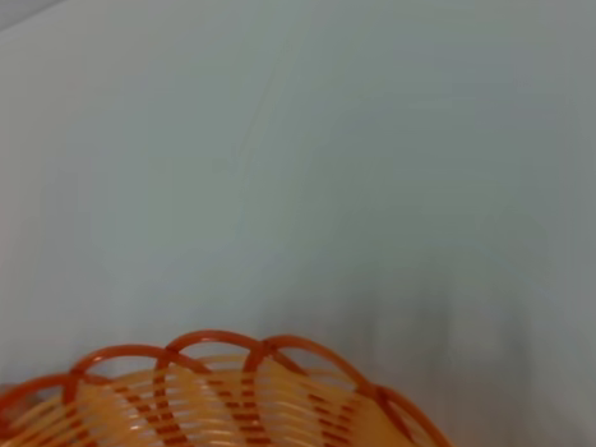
Prompt: How far into the scene is the spot at <170, 40>, counting from the camera? [inches] Use a full sentence.
Response: The spot at <170, 40> has a depth from the camera of 14.7 inches.

Prompt: I need to know which is nearer the camera, the spot at <520, 332> or the spot at <391, 109>. Use a full sentence.
Response: Of the spot at <520, 332> and the spot at <391, 109>, nearest the camera position is the spot at <520, 332>.

Prompt: Quick one: depth of the spot at <336, 18>? [inches] Use a full sentence.
Response: The camera sees the spot at <336, 18> at a depth of 12.1 inches.

Prompt: Measure how far the spot at <320, 88> and the spot at <170, 40> are from each other. [inches] Use a full sentence.
Response: The direct distance between the spot at <320, 88> and the spot at <170, 40> works out to 4.3 inches.

